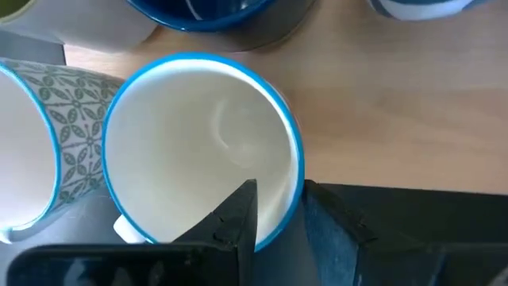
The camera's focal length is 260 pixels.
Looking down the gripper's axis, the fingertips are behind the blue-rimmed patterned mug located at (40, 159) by 3.8 centimeters.
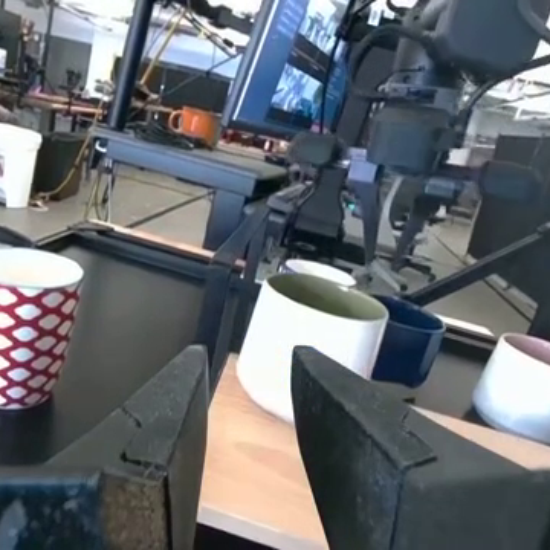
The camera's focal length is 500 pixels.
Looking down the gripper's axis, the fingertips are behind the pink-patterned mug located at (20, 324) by 22.3 centimeters.
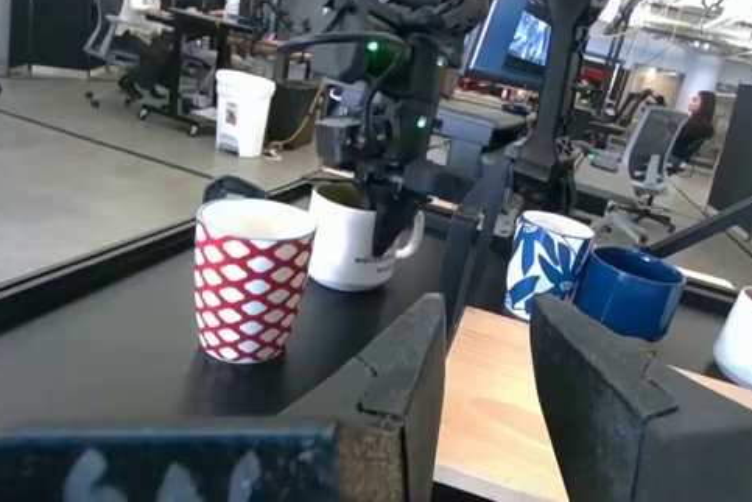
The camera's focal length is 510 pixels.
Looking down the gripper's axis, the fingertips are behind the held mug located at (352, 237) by 37.9 centimeters.
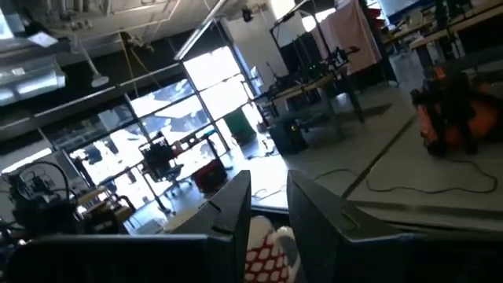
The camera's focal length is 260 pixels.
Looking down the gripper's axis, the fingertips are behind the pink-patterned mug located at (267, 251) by 16.8 centimeters.
